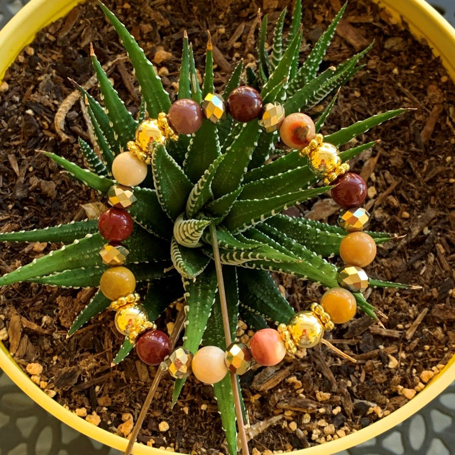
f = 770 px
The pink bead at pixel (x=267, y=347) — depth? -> 16.5 centimeters
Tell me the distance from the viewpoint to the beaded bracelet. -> 16.5 centimeters
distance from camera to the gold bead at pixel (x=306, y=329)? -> 16.6 centimeters
